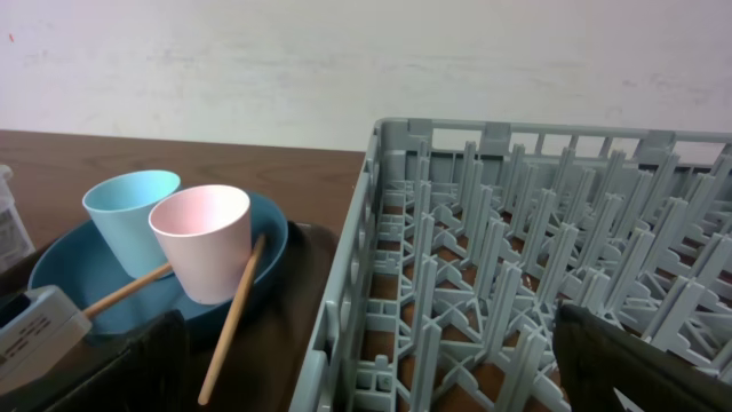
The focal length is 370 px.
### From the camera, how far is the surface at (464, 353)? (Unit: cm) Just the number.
26.9

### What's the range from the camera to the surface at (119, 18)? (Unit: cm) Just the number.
57.2

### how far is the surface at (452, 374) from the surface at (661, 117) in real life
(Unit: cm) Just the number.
53.3

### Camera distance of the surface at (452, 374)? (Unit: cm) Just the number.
25.0

